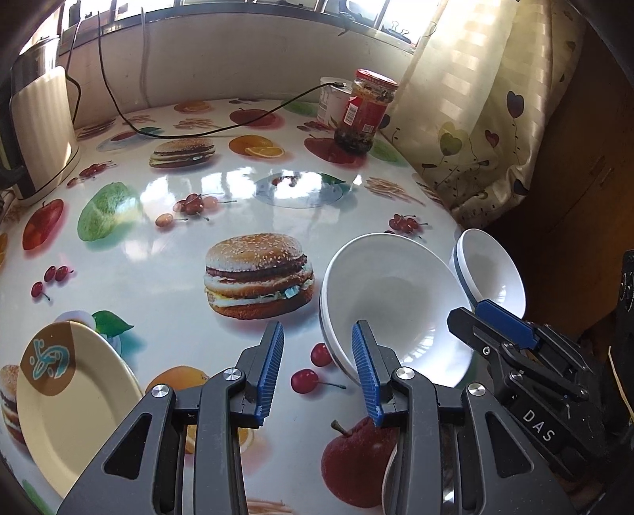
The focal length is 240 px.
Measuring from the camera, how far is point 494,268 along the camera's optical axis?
0.754ft

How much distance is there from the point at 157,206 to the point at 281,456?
10.01 inches

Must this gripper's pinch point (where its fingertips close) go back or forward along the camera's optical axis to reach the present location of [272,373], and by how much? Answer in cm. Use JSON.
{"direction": "back", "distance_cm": 4.2}

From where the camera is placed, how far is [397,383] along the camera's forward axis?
73mm

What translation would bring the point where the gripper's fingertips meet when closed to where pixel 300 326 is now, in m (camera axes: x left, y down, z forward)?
(0.012, 0.013, 0.056)

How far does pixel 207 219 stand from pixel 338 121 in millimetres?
296

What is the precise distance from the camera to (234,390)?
71 mm

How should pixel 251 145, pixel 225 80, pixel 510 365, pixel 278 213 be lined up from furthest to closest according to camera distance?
pixel 225 80 → pixel 251 145 → pixel 278 213 → pixel 510 365

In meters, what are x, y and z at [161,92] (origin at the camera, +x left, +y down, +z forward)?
(0.308, -0.348, 0.320)

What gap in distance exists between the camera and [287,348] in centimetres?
17.4

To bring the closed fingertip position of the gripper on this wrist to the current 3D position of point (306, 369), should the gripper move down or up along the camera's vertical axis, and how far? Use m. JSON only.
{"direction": "down", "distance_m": 0.042}

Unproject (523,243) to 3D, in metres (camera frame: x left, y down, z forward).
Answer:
(-0.791, -0.086, 0.672)

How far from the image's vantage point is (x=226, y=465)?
40 mm

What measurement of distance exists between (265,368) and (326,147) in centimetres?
34.9

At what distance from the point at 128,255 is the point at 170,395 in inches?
6.89

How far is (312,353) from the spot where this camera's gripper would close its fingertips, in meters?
0.056

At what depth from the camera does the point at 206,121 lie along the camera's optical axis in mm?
327

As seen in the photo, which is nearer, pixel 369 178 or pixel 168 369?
pixel 168 369

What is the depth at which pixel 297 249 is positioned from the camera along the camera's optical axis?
22.6 centimetres

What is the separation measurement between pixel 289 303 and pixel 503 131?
2.073 feet

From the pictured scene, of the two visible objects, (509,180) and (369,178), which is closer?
(369,178)

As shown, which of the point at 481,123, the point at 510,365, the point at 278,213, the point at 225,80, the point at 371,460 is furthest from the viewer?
the point at 481,123

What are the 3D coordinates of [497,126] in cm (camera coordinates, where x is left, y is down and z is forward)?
(-45.1, -34.7, 40.1)

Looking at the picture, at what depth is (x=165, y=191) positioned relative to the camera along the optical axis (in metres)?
0.225

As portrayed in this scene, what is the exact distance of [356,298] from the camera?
15.2cm

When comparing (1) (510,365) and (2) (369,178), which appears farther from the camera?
(2) (369,178)

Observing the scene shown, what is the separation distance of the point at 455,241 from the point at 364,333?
270mm
